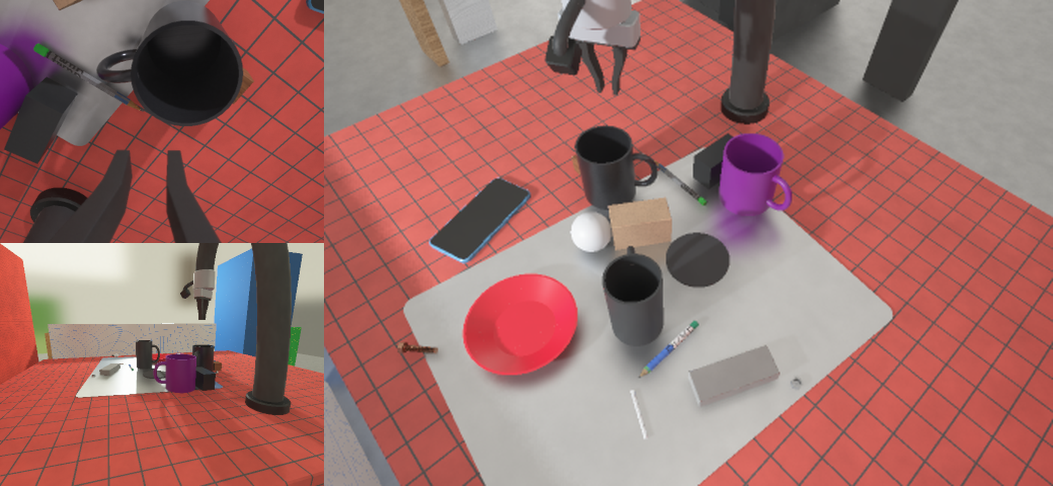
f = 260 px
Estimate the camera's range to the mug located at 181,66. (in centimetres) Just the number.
28.5
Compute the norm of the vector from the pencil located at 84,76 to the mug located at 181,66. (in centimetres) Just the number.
10.6
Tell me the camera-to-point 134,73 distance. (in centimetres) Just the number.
19.3
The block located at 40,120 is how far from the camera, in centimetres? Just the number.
27.8
